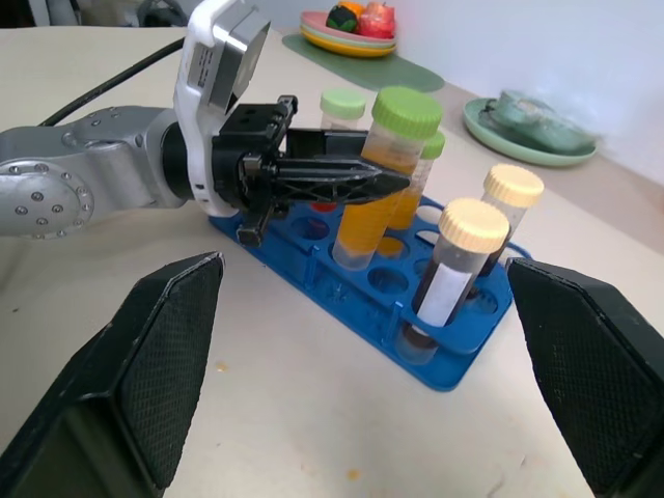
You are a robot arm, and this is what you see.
**Question:** depth from camera for the spot at pixel x=296, y=329
Use inches.
**Answer:** 11.2 inches

**Question:** How far off is the spot at pixel x=283, y=229 from whoever took this picture in inches?
**Answer:** 11.5 inches

**Question:** From the camera, how far is the spot at pixel x=19, y=148 in inches?
**Answer:** 8.5 inches

**Question:** Which is nearest the camera out of the spot at pixel x=315, y=307 and the spot at pixel x=588, y=330?
**Answer:** The spot at pixel x=588, y=330

**Question:** please estimate depth for the spot at pixel x=380, y=332
Use inches.
**Answer:** 10.9 inches

**Question:** How far does the spot at pixel x=593, y=317 lie from the point of view of this shot in inches?
**Answer:** 2.7 inches

**Question:** Find the real distance, not the image one, between the spot at pixel x=19, y=148 and the spot at pixel x=588, y=330. Use inches.
**Answer:** 10.4 inches

